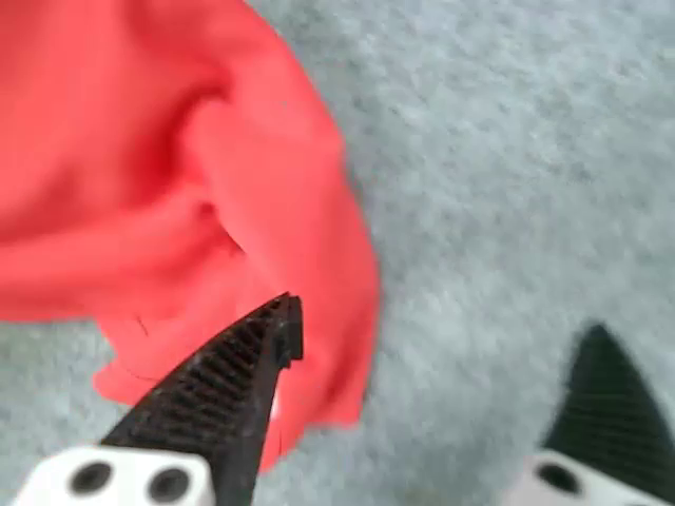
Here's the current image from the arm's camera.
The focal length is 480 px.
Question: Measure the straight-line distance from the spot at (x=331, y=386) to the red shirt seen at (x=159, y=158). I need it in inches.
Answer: 5 inches

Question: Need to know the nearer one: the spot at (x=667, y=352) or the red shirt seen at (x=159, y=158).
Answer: the red shirt seen at (x=159, y=158)

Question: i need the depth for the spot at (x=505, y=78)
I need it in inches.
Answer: 8 inches

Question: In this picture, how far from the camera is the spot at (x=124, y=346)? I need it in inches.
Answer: 8 inches

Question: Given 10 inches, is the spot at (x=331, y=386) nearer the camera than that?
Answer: yep

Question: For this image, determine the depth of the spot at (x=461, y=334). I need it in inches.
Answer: 9 inches

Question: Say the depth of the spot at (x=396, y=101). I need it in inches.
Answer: 8 inches

